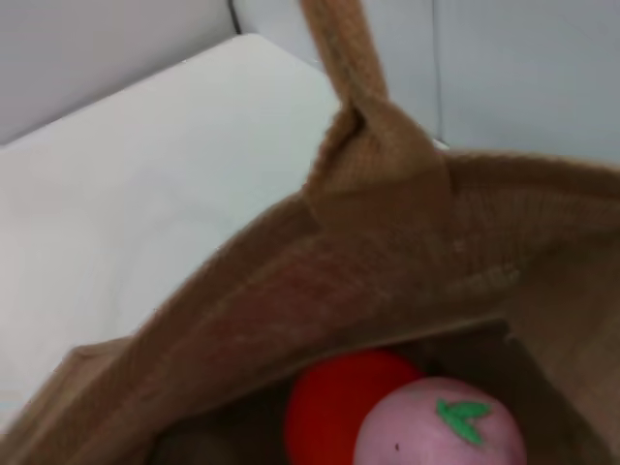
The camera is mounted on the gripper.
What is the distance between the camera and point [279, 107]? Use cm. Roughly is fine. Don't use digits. Sixty-four centimetres
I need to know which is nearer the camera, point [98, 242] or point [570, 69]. Point [570, 69]
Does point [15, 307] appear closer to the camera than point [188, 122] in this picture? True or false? True
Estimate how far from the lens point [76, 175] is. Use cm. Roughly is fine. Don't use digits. Sixty-one centimetres
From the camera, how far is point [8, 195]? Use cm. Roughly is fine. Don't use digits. Sixty-one centimetres
